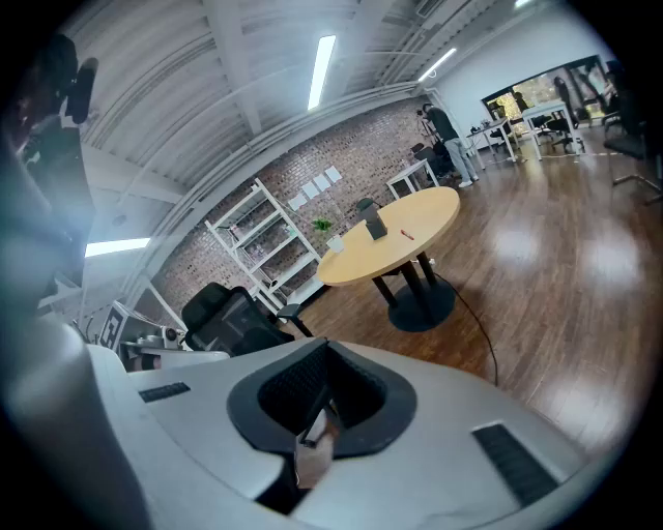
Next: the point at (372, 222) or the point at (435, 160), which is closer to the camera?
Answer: The point at (372, 222)
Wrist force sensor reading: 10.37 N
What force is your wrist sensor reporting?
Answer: My wrist force sensor is reporting 10.37 N.
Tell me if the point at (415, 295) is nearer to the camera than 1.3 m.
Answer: Yes
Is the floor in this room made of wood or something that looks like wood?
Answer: Yes, the floor has a brown wood look.
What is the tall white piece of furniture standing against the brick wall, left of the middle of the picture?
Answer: It is a white shelving unit.
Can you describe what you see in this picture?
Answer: I see a wide, tilted view of an open office with a round wooden-topped table, a black office chair, a white shelf by a brick wall, people and desks in the background, and grey and black gripper parts up close.
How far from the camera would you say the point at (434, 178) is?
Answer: About 2.50 m
